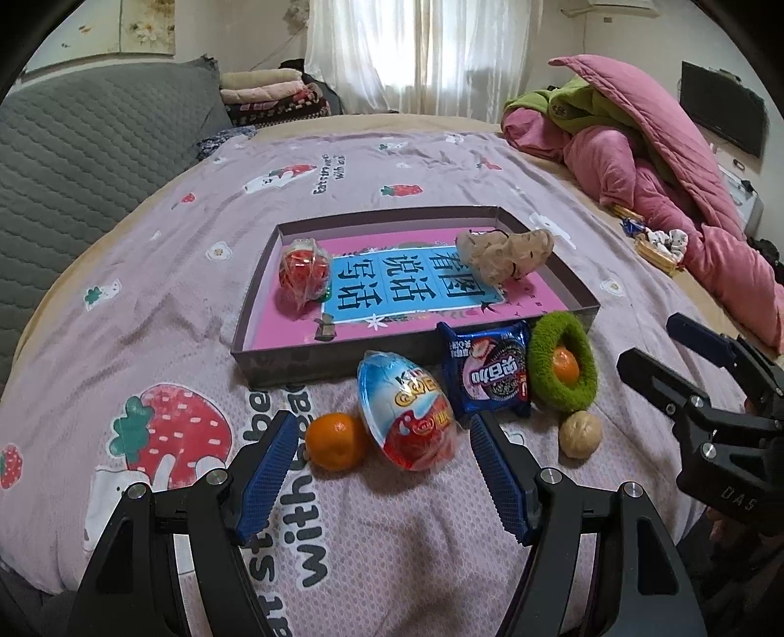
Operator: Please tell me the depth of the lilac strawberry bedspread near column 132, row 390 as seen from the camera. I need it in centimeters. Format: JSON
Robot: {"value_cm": 20.1}
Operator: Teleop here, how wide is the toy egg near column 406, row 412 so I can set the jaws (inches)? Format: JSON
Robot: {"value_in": 1.8}
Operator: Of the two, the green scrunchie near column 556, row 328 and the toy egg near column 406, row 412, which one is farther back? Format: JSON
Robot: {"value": "green scrunchie"}
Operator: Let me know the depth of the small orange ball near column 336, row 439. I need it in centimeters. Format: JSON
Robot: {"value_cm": 16.5}
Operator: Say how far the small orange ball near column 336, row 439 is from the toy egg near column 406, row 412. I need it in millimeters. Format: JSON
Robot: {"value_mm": 47}
